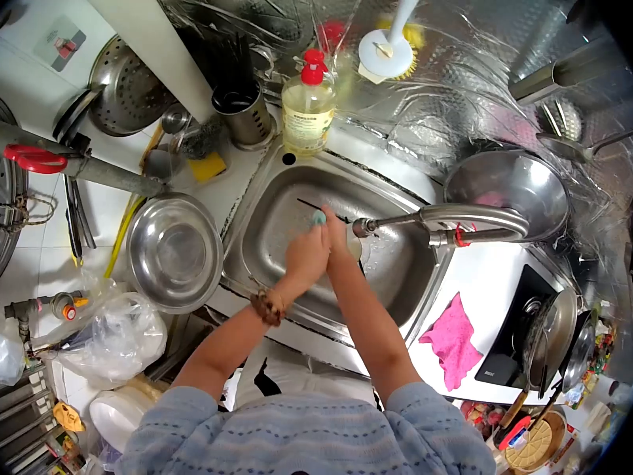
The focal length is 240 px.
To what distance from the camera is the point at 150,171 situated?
0.511 meters

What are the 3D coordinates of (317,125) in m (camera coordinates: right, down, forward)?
(0.004, -0.218, 0.439)

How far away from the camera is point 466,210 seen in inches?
10.76

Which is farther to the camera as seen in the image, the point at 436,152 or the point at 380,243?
the point at 380,243

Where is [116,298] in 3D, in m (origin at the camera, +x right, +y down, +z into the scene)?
(-0.467, 0.145, 0.412)

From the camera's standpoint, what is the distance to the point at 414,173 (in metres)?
0.572

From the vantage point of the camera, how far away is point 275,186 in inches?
26.00

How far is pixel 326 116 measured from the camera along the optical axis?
0.414 m

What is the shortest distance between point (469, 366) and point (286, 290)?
0.634 metres

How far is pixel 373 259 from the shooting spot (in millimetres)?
730

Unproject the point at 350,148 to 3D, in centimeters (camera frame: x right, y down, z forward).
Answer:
(8.6, -21.8, 56.7)

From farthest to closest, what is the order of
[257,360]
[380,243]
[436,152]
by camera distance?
1. [380,243]
2. [257,360]
3. [436,152]

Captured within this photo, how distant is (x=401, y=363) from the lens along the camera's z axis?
341 mm

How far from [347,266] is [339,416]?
0.823ft

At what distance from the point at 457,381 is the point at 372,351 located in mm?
468

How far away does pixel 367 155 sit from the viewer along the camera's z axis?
568 mm

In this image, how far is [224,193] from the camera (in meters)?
0.545

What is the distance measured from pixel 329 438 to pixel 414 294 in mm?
534

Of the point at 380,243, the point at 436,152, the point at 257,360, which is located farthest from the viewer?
the point at 380,243

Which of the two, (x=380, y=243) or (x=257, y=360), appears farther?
(x=380, y=243)

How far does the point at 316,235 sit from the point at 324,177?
0.313m

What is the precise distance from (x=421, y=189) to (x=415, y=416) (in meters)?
0.512
